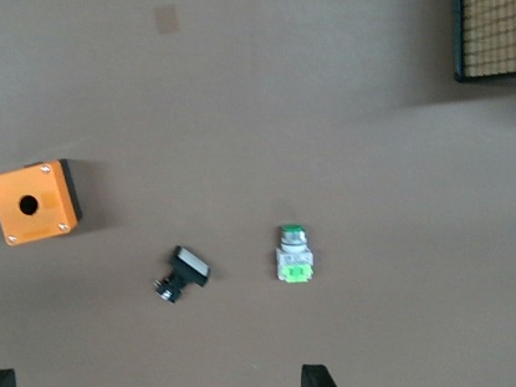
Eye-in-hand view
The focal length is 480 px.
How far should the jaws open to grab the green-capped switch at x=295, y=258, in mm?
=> 40 mm.
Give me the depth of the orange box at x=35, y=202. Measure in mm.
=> 517 mm.
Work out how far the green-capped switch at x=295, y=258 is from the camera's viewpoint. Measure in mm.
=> 554 mm.
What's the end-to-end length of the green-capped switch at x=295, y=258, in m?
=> 0.068 m.
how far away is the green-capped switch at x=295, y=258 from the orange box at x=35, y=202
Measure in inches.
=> 11.7 in.
